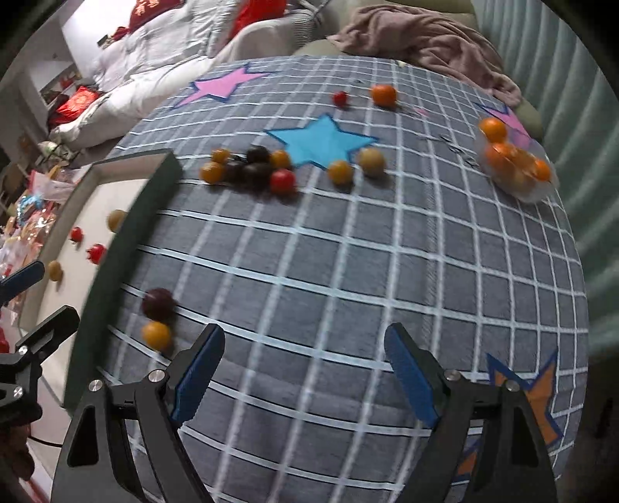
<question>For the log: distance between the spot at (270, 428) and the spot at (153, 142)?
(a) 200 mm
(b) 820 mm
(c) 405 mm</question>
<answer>c</answer>
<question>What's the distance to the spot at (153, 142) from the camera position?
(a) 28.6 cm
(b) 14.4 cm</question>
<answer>a</answer>
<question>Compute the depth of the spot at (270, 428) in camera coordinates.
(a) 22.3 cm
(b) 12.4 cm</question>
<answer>b</answer>
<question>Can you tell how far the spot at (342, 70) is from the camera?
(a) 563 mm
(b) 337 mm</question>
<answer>b</answer>
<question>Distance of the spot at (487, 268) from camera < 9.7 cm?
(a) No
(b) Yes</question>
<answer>a</answer>
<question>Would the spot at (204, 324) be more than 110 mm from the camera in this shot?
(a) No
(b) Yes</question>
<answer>b</answer>
